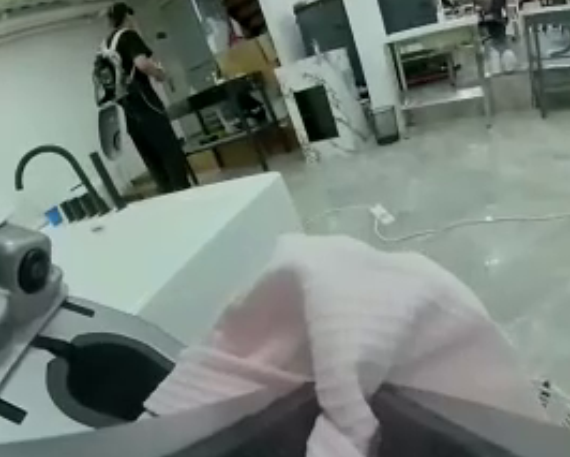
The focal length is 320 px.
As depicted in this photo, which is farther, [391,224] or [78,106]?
[78,106]

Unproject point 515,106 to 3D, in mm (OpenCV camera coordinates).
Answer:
(1807, -1004, 2067)

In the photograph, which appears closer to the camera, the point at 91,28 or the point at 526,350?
the point at 526,350

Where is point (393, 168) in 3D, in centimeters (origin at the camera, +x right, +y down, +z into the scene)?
(65.8, -37.4, 188.6)

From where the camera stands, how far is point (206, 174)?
3.63 m

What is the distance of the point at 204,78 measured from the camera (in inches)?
132.76

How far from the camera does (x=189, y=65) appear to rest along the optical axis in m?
3.38

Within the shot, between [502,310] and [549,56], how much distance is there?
205.6 centimetres

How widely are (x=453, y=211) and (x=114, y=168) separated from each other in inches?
166.06

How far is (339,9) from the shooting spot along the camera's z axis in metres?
2.43

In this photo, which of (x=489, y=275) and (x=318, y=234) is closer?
(x=489, y=275)

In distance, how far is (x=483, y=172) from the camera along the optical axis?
1424 millimetres

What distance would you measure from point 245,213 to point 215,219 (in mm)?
53

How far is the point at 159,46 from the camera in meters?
4.53

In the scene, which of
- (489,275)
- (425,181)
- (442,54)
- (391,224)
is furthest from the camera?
(442,54)

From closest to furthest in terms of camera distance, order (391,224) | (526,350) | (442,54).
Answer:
1. (526,350)
2. (391,224)
3. (442,54)

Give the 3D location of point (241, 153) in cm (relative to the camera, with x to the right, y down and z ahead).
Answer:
(-46.6, -77.3, 334.1)

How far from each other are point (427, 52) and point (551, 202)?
5.905 ft

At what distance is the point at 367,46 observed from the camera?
89.41 inches

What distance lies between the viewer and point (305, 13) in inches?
101.32

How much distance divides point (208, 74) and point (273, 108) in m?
0.93

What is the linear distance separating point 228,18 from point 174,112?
1.43 meters

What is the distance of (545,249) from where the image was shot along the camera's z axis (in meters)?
0.84
